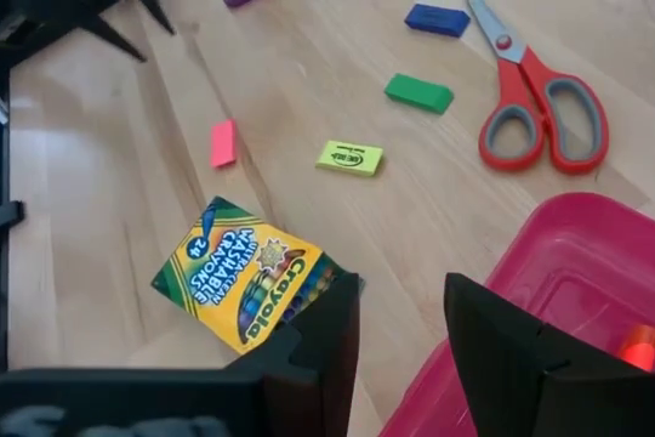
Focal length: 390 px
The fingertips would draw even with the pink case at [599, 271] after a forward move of 7.5 centimetres.
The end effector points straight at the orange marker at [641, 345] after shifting 10.8 centimetres to the right and 5.3 centimetres down.
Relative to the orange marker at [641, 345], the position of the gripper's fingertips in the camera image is higher.
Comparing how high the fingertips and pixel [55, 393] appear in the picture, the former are higher.
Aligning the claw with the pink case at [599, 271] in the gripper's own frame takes 10.5 centimetres to the right and 3.5 centimetres down.
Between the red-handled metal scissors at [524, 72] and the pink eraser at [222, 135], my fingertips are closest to the red-handled metal scissors.
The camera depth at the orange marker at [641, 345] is 16.7 centimetres.
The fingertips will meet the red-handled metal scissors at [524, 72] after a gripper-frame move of 9.8 centimetres to the right, 5.6 centimetres up and 18.7 centimetres forward.
